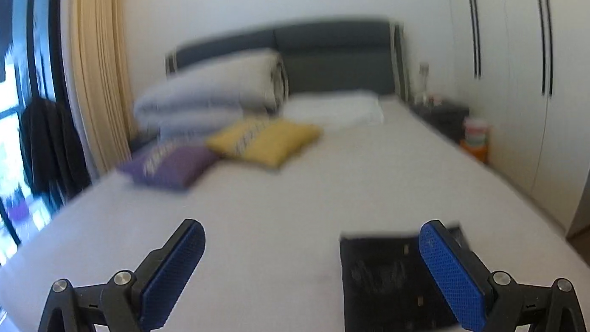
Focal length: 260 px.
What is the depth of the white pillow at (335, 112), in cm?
170.7
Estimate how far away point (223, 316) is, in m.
0.392
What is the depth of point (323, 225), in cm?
65.5
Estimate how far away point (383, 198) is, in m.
0.739
